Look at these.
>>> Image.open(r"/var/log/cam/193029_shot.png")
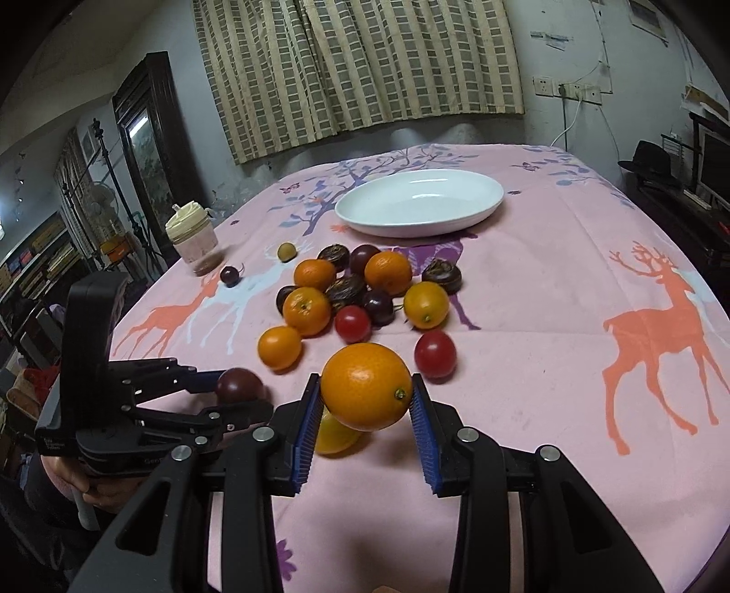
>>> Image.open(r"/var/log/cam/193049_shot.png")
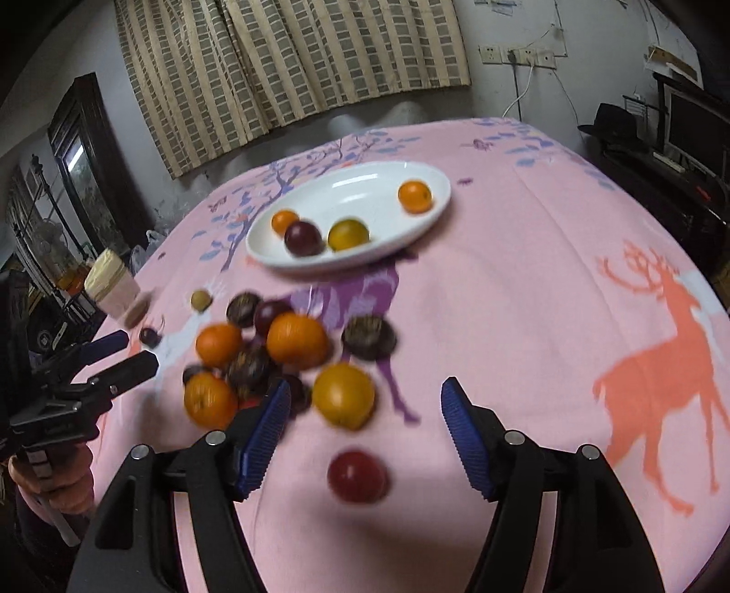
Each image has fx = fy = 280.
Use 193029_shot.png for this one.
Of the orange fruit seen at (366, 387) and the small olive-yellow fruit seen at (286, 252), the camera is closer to the orange fruit.
